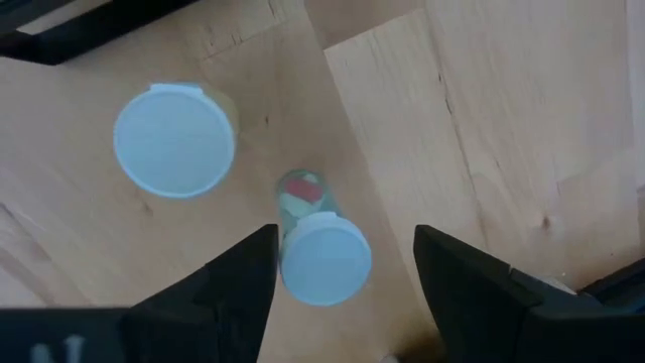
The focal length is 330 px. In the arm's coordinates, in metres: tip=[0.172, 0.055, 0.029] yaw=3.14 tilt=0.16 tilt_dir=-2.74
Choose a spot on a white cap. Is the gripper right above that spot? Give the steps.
White cap: at (173, 130)
Spot straight below the gripper: (353, 235)
Offset right in the picture ≈ -0.046 m
Offset up in the picture ≈ 0.039 m
Picture right, in the arm's axes = (cos(yaw), sin(yaw)) = (cos(3.14), sin(3.14)) = (-1.000, 0.002)
Picture up, in the arm's axes = (-sin(yaw), cos(yaw)) = (-0.002, -1.000)
Move = offset right × picture right + offset up × picture up = -0.046 × (-1.000, 0.002) + 0.039 × (-0.002, -1.000) = (0.046, -0.039) m
Goal = tip + move = (0.172, 0.055) + (0.046, -0.039) = (0.218, 0.016) m
Distance to move = √(0.046² + (-0.039)²) = 0.060 m
Lined up (within 0.02 m)? 0.060 ≥ 0.02, so no
